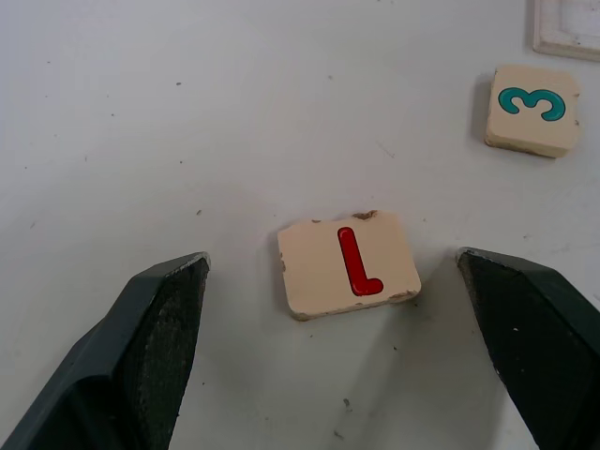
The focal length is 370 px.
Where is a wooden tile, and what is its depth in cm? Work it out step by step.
Position in the image: (349, 264)
Opposite edges: (283, 274), (409, 250)
Size in the image = sqrt((409 - 283)^2 + (274 - 250)^2) = 128 px
Real size: about 3.5 cm
Distance = focal length * real size / size in the image = 370 * 3.5 / 128 = 10.1 cm
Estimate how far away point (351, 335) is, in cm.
9.4
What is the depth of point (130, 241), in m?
0.109
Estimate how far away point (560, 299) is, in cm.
6.6
